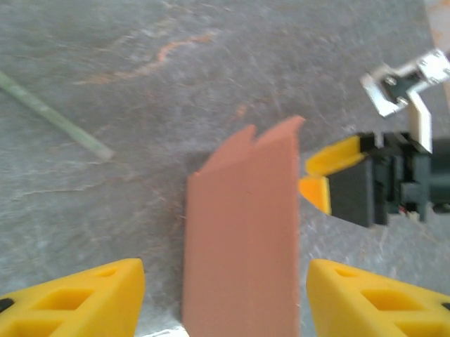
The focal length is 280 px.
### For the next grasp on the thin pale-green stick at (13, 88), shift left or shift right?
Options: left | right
left

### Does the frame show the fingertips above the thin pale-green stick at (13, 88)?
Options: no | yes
no

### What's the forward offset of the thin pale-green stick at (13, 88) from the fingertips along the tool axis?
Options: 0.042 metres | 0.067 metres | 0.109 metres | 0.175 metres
0.175 metres

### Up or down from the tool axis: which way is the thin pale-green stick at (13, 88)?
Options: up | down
up

